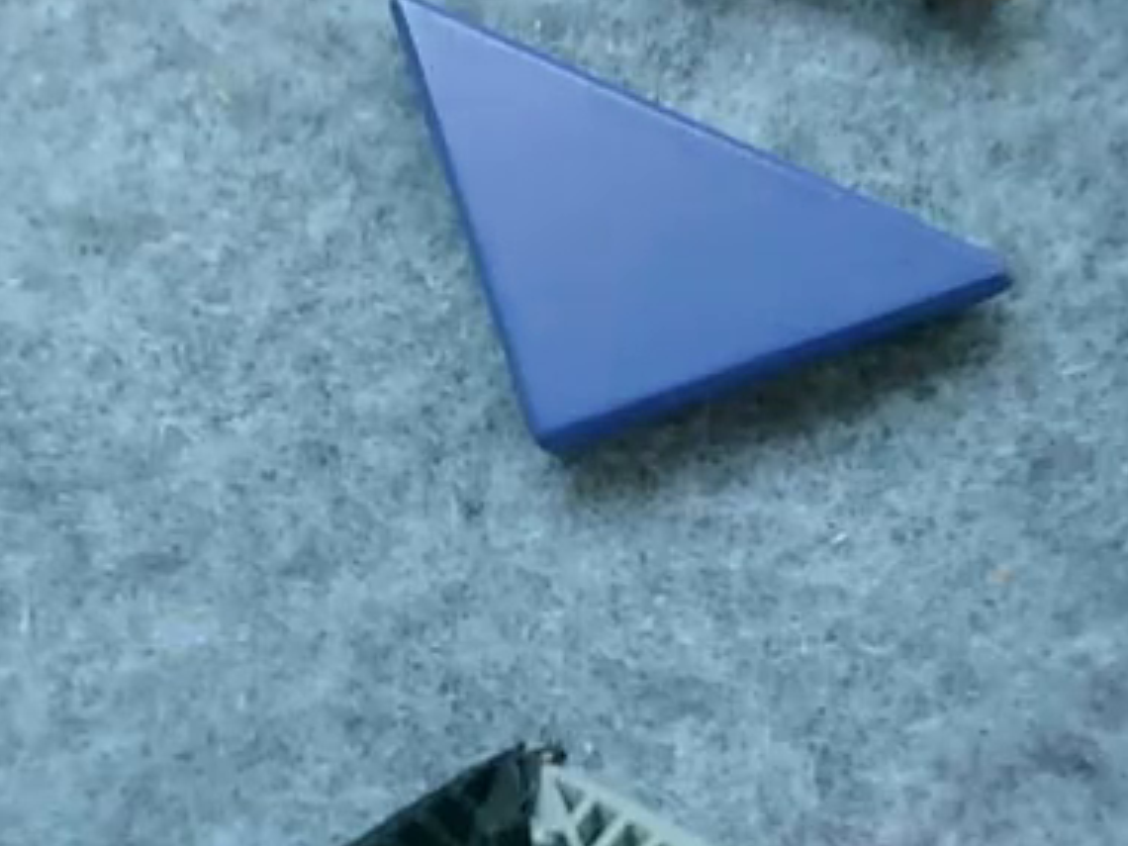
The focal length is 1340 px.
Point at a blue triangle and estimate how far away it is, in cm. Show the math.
Position in the image: (666, 262)
Edges: (565, 449), (706, 129)
Apparent size = sqrt((706 - 565)**2 + (449 - 129)**2) = 350 px
Actual size ~ 3.2 cm
Depth = focal length * actual size / apparent size = 1340 * 3.2 / 350 = 12.3 cm
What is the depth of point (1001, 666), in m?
0.128
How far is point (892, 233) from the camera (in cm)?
12.2
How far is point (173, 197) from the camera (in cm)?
14.1
